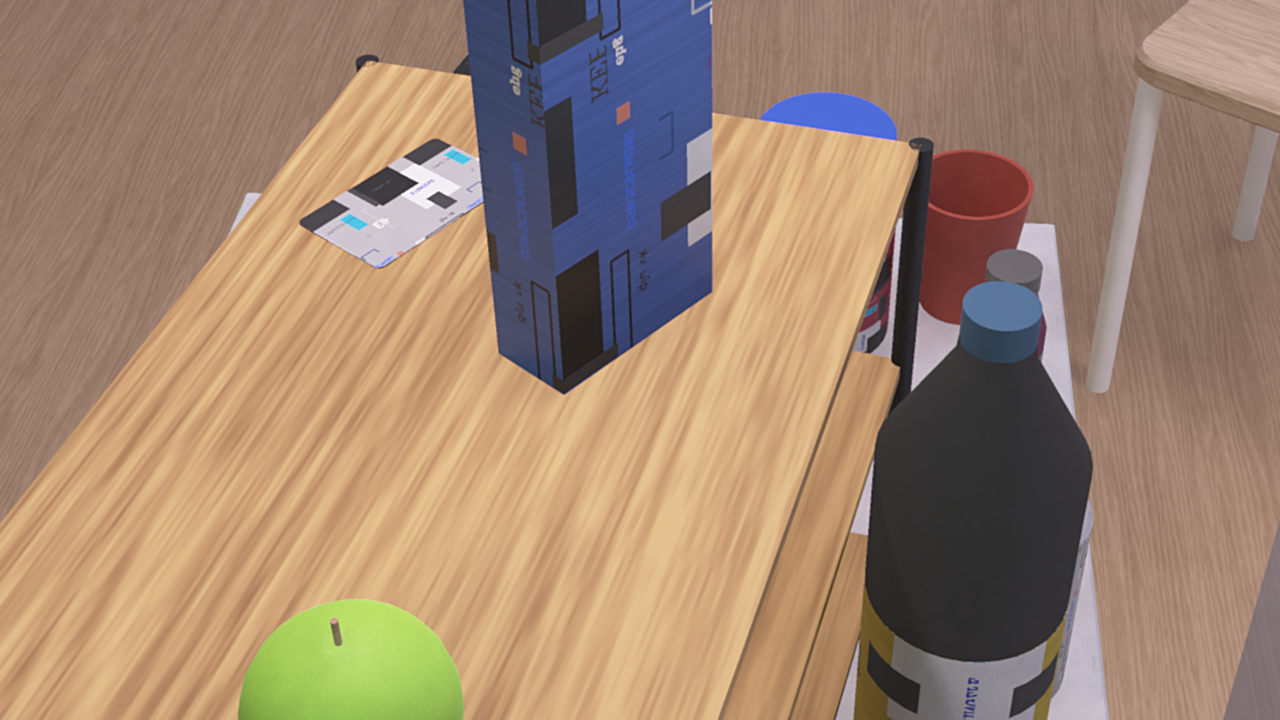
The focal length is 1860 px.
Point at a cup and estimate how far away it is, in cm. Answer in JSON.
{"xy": [967, 236], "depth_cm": 112.3}
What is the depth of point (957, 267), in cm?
114.4
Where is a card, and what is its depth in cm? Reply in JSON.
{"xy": [401, 204], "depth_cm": 83.2}
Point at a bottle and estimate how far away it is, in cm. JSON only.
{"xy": [973, 528], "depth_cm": 72.4}
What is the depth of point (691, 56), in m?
0.694
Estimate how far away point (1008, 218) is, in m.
1.117
